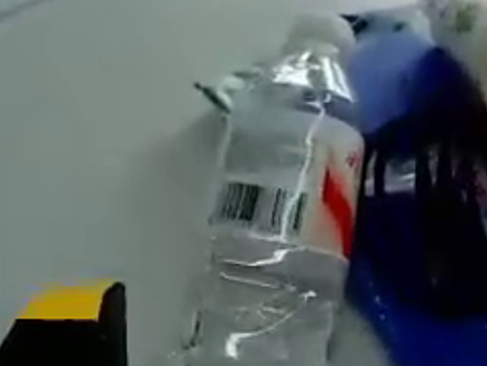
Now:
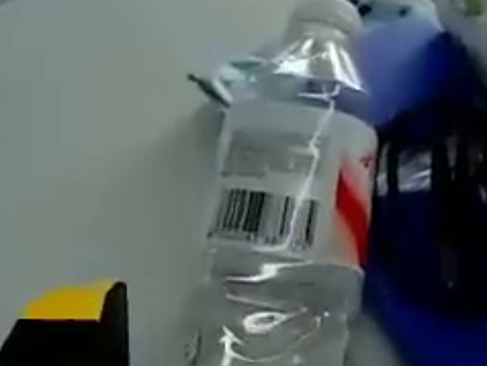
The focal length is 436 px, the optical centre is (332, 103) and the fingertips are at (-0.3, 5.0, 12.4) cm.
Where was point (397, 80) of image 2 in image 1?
[388, 91]
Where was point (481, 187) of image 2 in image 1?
[463, 190]
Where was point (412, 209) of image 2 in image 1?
[397, 210]
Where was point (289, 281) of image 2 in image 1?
[279, 266]
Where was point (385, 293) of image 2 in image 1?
[370, 286]
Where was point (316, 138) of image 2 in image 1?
[308, 140]
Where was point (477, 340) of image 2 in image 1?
[460, 335]
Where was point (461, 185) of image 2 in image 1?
[443, 188]
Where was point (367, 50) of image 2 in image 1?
[360, 62]
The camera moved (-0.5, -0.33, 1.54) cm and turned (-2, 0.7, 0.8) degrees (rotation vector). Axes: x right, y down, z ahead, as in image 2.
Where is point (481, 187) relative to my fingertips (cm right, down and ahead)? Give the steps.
Same point in image 1: (463, 190)
Lens distortion: small
With the camera's turn undone = (463, 190) rotated by (2, -0.7, -0.8) degrees = (458, 172)
Disparity in x = 458 − 481 = -23 px
Pixels from centre = 458 − 332 = 126 px
Depth = (focal length × move right − pixels from centre × move ahead) ÷ disparity = (436 × (-0.5) − 126 × 1.54) ÷ (-23) = (-218 − 194.04) ÷ (-23) = -412.04 ÷ (-23) = 17.9 cm
Right of the camera ≈ 6.5 cm
Down from the camera ≈ 3.6 cm
From the fingertips = (right, down, depth) − fingertips = (6.5, 3.6, 17.9) − (-0.3, 5.0, 12.4) = (6.8, -1.4, 5.5) cm
Between the fingers? no
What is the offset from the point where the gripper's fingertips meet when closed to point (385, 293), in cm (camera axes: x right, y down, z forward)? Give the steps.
Same point in image 1: (370, 286)
Lens distortion: large, but it has little effect on this depth
With the camera's turn undone = (370, 286) rotated by (2, -0.7, -0.8) degrees = (367, 268)
Disparity in y = 268 − 293 = -25 px
Pixels from centre = 268 − 103 = 165 px
Depth = (focal length × move down − pixels from centre × move ahead) ÷ disparity = (436 × (-0.33) − 165 × 1.54) ÷ (-25) = (-143.88 − 254.1) ÷ (-25) = -397.98 ÷ (-25) = 15.9 cm
Right of the camera ≈ 2.1 cm
Down from the camera ≈ 7.5 cm
From the fingertips = (right, down, depth) − fingertips = (2.1, 7.5, 15.9) − (-0.3, 5.0, 12.4) = (2.4, 2.5, 3.5) cm
Between the fingers? no
